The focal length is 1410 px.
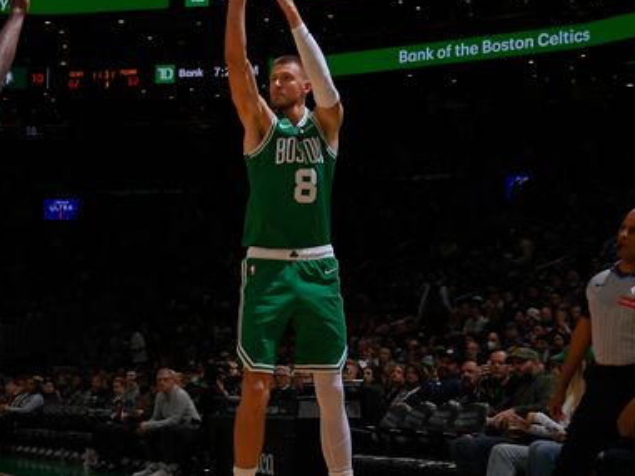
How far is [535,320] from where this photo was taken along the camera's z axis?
14575mm

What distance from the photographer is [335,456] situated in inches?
247

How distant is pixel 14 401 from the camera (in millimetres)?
19547

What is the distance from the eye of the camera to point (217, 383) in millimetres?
14230

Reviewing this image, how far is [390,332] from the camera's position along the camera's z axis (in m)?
19.0

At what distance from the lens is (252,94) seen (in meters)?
6.02

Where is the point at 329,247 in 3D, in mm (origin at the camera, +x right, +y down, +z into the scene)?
(52, 41, 6376)

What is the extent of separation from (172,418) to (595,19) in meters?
13.0

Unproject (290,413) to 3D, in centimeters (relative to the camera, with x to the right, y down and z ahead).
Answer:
(-22, 142, 1134)

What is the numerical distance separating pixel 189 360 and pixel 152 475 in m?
7.37

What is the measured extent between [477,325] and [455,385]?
558cm

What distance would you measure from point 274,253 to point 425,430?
4659 millimetres

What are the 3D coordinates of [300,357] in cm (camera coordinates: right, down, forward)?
(-7, 52, 620)

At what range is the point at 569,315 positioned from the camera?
1383 cm

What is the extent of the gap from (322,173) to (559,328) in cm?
715

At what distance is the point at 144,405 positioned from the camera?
1566 cm

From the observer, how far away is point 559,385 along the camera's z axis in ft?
22.9
